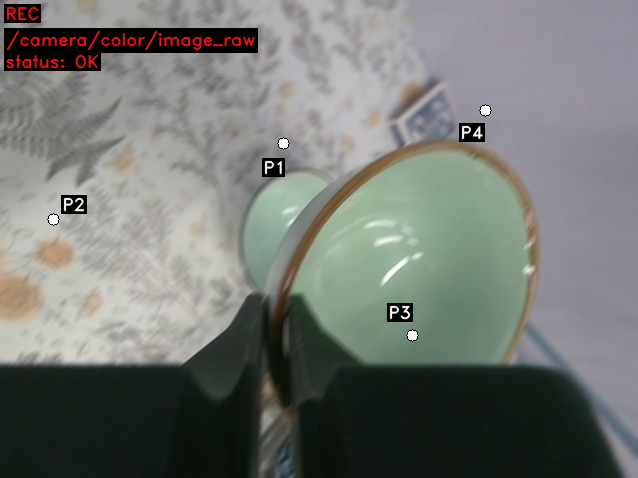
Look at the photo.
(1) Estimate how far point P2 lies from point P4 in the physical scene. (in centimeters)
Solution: 45.0
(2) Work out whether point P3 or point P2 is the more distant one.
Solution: point P2
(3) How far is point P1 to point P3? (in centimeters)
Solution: 25.4
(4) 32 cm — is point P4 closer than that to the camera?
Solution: no
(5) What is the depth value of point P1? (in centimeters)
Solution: 39.7
